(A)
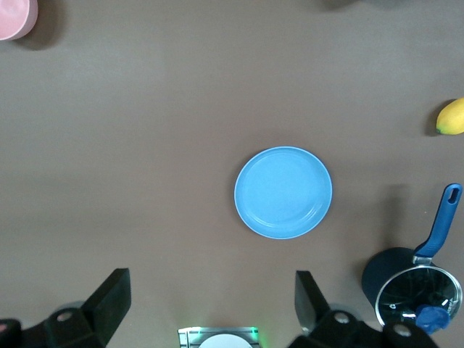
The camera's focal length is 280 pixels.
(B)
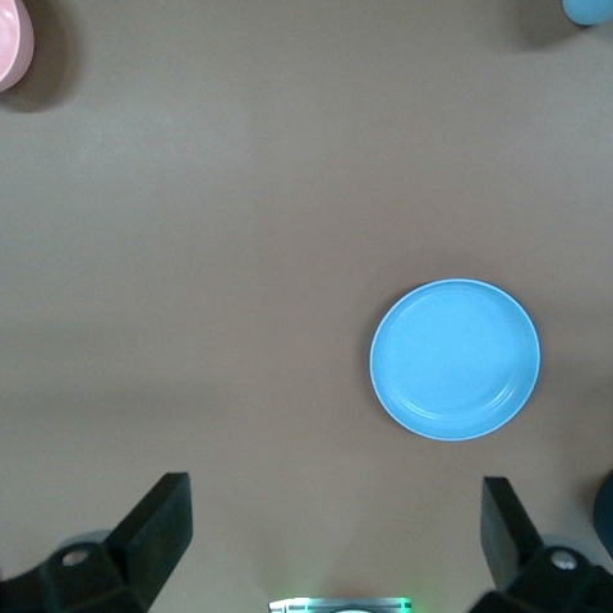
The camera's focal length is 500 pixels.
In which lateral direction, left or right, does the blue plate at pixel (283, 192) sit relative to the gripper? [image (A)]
That's right.

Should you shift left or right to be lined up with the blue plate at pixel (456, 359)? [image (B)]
Right, as far as I can tell.

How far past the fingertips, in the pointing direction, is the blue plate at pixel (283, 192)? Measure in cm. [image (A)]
Around 42.2 cm forward.

